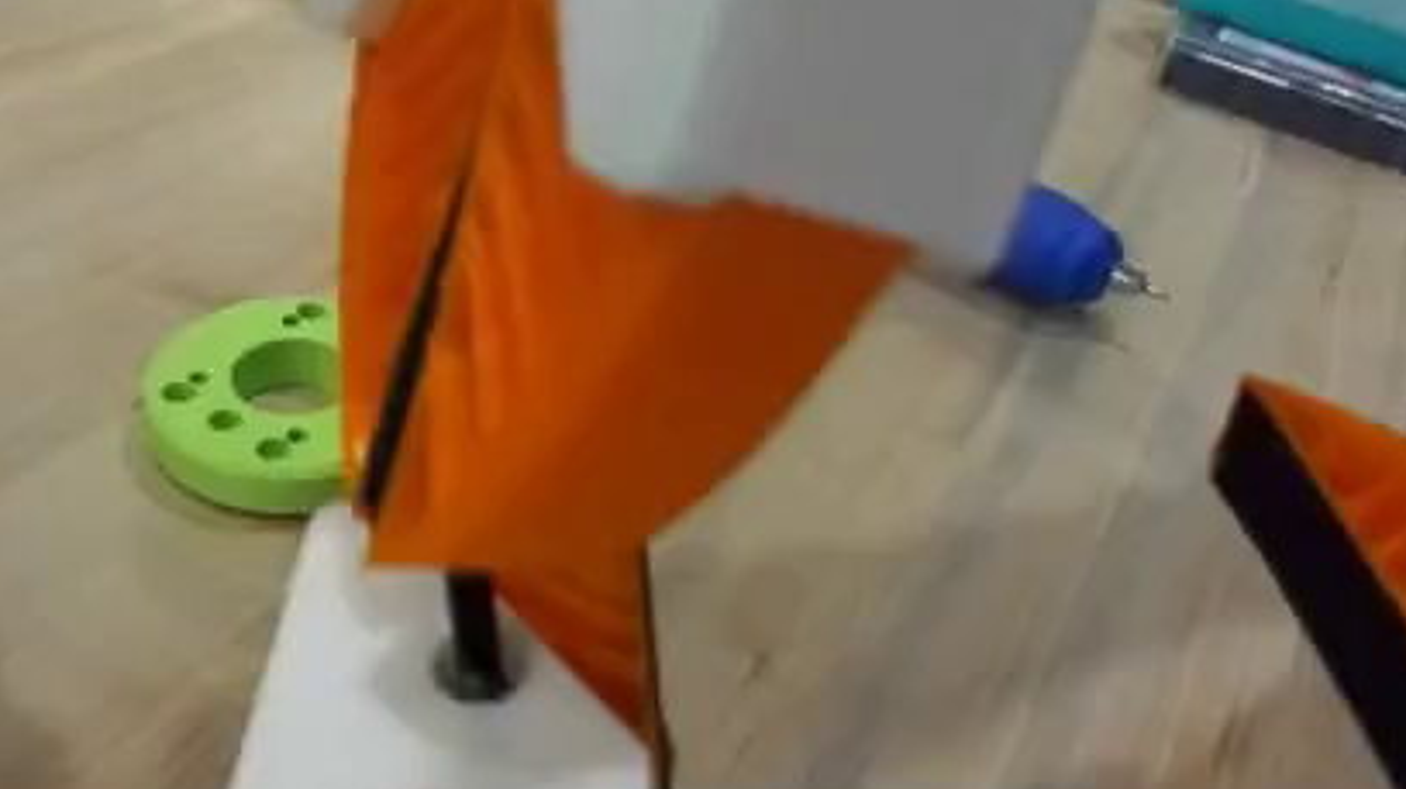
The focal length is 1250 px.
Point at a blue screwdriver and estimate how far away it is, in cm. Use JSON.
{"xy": [1063, 267], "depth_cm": 51.4}
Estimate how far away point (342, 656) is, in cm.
11.1
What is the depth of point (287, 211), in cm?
50.5
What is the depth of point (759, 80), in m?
0.093
